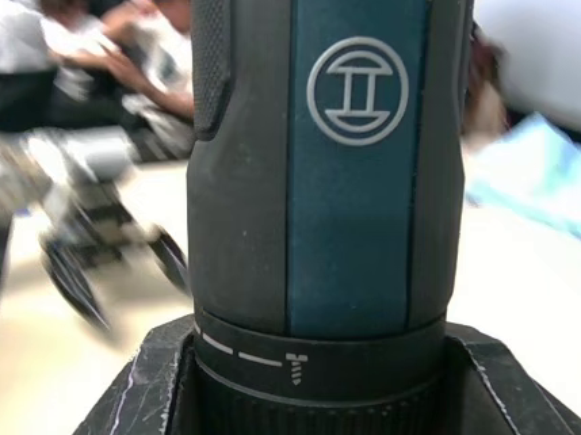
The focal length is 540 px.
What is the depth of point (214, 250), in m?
0.070
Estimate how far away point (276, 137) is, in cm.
6.3
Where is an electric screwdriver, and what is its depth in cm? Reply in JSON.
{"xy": [325, 175], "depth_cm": 6.3}
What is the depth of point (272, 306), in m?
0.067
